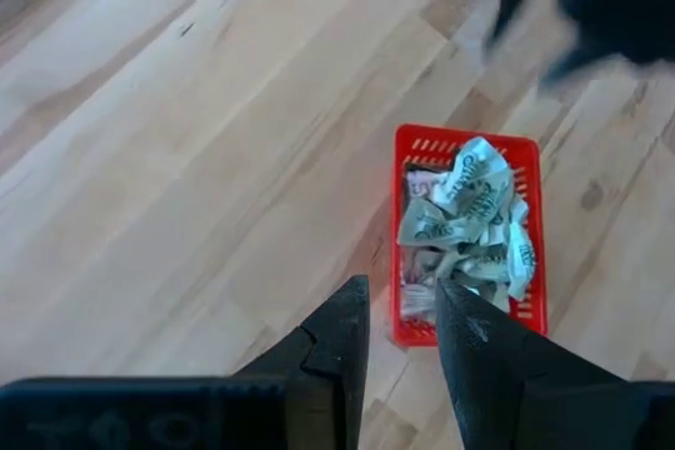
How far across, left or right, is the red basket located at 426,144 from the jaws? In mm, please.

right: 31 mm

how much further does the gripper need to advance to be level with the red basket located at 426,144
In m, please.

around 0.213 m

